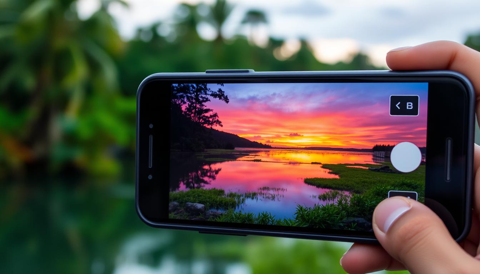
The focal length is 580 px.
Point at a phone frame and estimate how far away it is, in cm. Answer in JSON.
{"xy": [327, 76], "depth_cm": 24.3}
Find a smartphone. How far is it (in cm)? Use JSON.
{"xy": [301, 151], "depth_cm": 24.8}
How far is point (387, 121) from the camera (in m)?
0.240
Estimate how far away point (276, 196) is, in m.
0.251
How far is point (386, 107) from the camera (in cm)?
24.0
